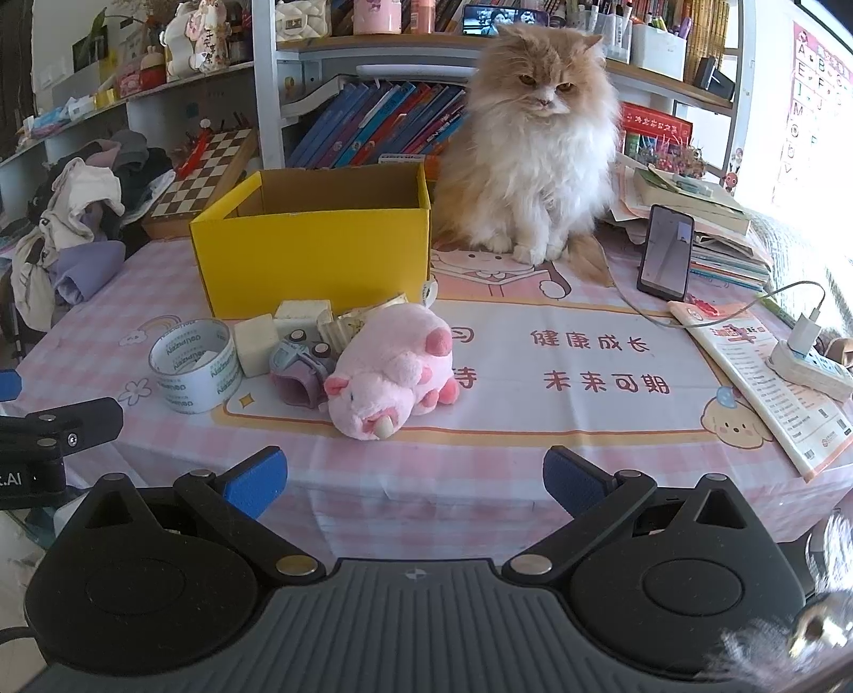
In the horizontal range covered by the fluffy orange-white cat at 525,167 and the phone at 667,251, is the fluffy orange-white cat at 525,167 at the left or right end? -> left
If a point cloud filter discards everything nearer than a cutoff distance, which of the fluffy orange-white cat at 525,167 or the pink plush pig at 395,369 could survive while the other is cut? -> the fluffy orange-white cat
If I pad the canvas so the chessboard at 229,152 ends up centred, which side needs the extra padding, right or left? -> left
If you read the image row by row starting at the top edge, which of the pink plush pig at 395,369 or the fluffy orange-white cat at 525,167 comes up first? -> the fluffy orange-white cat
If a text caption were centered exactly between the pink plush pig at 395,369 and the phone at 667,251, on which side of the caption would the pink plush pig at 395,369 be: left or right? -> left
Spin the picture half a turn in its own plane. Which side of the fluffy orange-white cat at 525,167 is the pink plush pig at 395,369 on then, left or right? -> right
